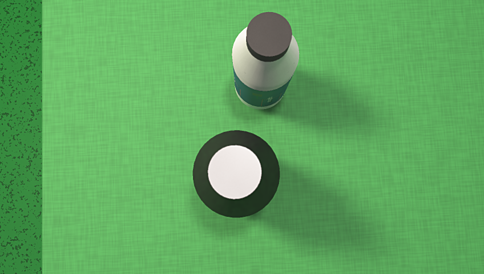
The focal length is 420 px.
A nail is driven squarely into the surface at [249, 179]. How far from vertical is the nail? 0°.
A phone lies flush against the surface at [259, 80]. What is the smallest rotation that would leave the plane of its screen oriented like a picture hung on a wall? 24°.
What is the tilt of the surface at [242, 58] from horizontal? 66°.
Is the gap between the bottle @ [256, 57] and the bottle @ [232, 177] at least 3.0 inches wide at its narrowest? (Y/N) N.
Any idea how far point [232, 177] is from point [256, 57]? 3.6 inches.
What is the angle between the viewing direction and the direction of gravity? 6°.
